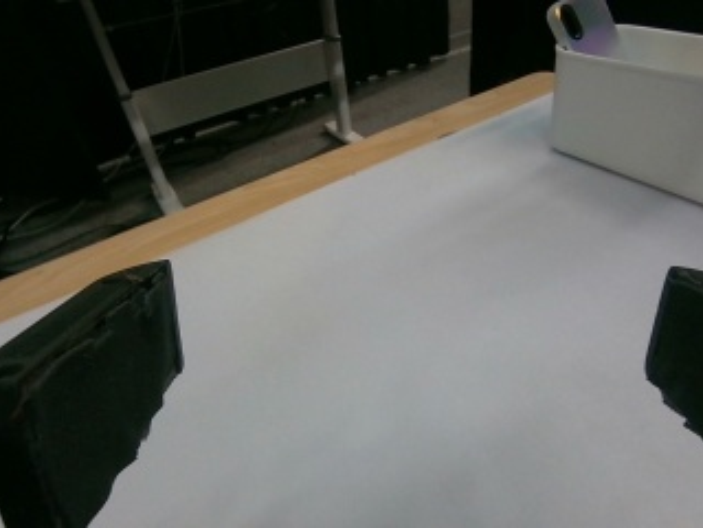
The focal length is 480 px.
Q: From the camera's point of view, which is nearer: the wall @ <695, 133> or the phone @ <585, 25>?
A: The wall
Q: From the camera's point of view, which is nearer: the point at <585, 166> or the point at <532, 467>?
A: The point at <532, 467>
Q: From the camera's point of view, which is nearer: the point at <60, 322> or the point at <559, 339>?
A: The point at <60, 322>
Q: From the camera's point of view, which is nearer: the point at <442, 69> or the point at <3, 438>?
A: The point at <3, 438>
